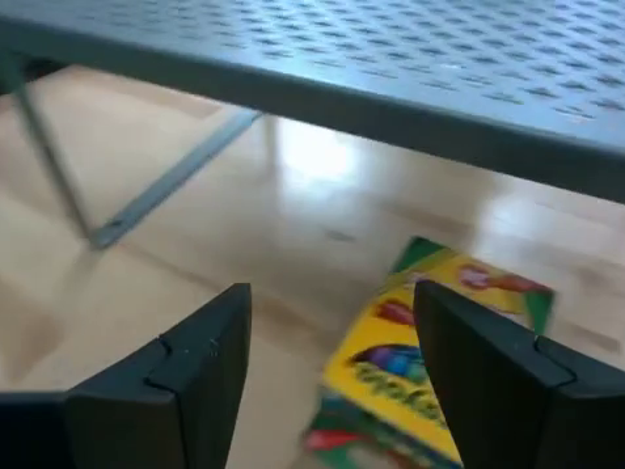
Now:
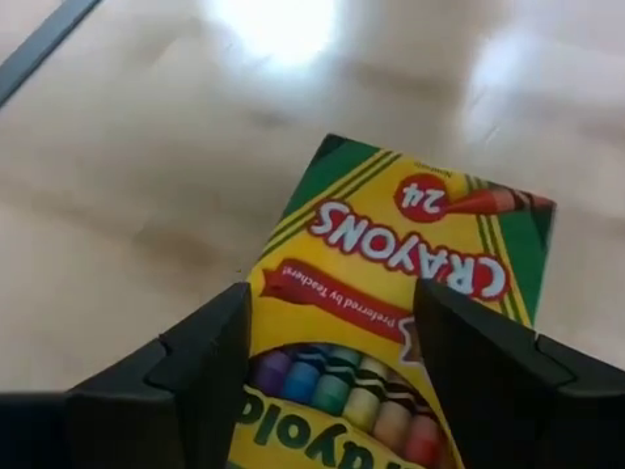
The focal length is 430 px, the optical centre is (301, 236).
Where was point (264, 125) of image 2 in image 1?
[333, 238]
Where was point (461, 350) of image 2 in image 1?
on the gripper
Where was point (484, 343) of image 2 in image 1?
on the gripper
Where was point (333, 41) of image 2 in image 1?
[381, 189]
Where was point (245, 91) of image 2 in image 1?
[321, 215]
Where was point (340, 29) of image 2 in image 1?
[386, 182]
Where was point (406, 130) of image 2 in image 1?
hidden
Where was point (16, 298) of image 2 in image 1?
hidden
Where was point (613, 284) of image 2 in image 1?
hidden
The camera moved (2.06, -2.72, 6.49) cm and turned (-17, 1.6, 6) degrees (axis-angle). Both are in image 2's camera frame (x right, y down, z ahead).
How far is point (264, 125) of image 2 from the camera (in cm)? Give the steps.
Match in image 1: (333, 238)
Lens distortion: small
Without the rotation = (333, 238) rotated by (17, -1.6, -6) degrees = (315, 104)
Disparity in x = 315 - 264 = 51 px
Pixels from centre = 315 - 301 = 14 px
Depth = (focal length * move right - pixels from centre * move ahead) / disparity = (430 * 2.06 - 14 * 6.49) / 51 = (885.8 - 90.86) / 51 = 794.94 / 51 = 15.6 cm
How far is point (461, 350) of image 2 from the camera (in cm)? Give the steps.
Match in image 1: it moves with the camera, so can't triangulate
Depth ≈ 8.3 cm
